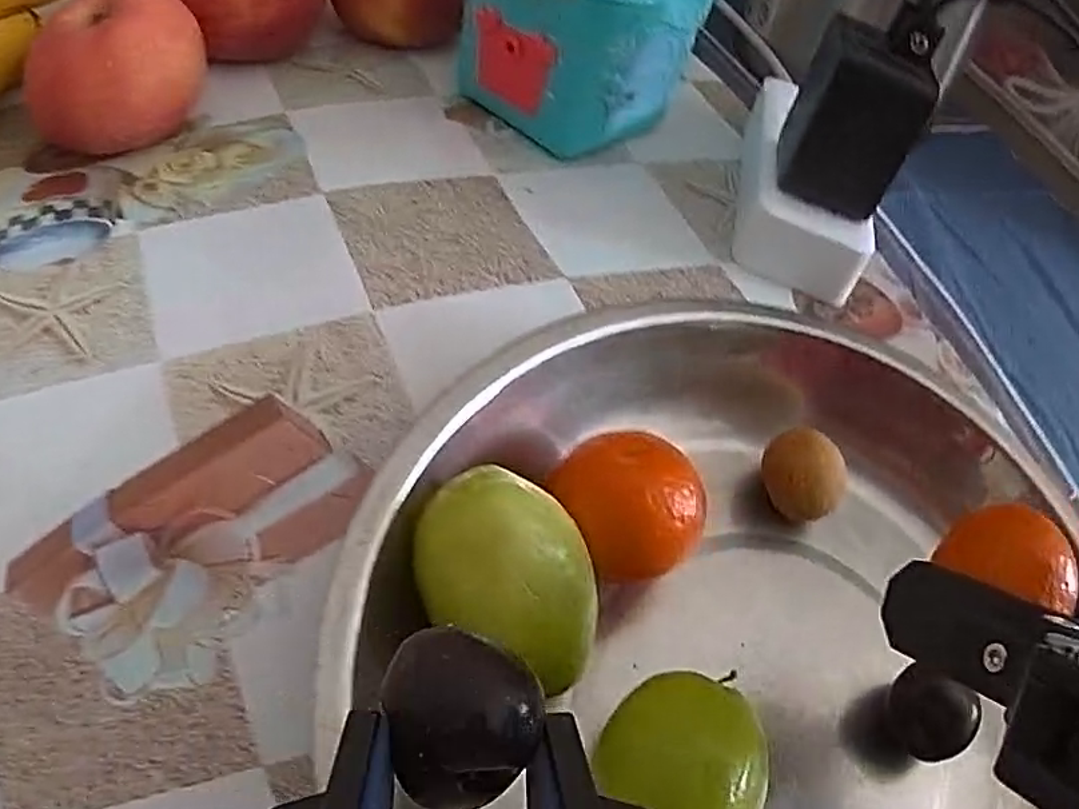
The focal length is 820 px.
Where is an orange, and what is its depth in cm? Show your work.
Position in the image: (632, 490)
Edges: (596, 437), (673, 566)
Apparent size = sqrt((673 - 596)^2 + (566 - 437)^2) = 150 px
True size ≈ 3.6 cm
Depth = focal length * true size / apparent size = 820 * 3.6 / 150 = 19.7 cm
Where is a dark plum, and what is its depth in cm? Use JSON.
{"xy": [461, 708], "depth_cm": 10.8}
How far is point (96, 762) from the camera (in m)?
0.17
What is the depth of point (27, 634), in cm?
18.7
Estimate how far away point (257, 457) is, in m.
0.22
